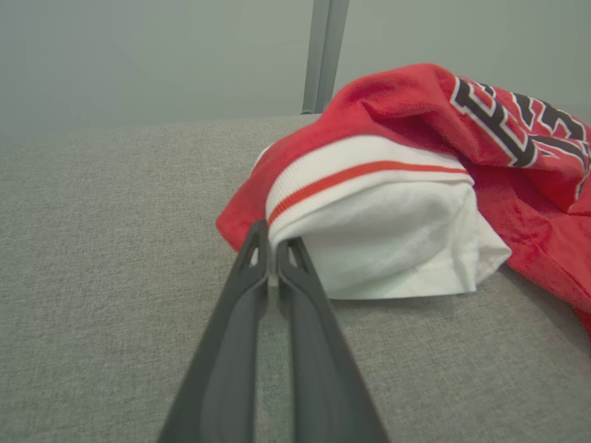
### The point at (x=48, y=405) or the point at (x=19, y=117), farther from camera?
The point at (x=19, y=117)

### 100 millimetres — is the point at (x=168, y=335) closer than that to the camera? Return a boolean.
False

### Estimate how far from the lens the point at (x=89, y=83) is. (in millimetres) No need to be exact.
446 millimetres

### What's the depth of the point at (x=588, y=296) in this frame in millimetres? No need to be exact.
161 millimetres

